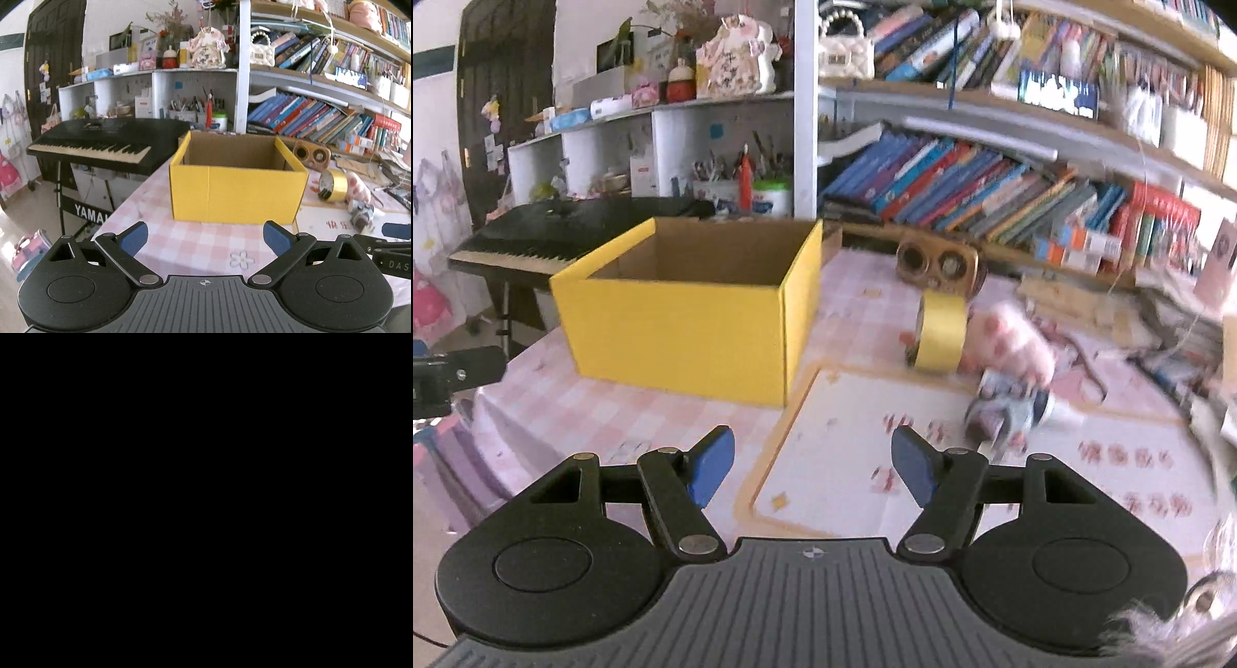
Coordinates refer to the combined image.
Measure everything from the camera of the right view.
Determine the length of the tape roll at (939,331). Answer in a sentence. It's 7.9 centimeters long.
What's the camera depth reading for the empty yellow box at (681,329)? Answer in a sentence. I'd say 30.9 centimeters.
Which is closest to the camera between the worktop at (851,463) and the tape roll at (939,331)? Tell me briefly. The worktop, it seems.
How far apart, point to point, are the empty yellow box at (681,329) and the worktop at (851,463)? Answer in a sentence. I'd say 17.5 centimeters.
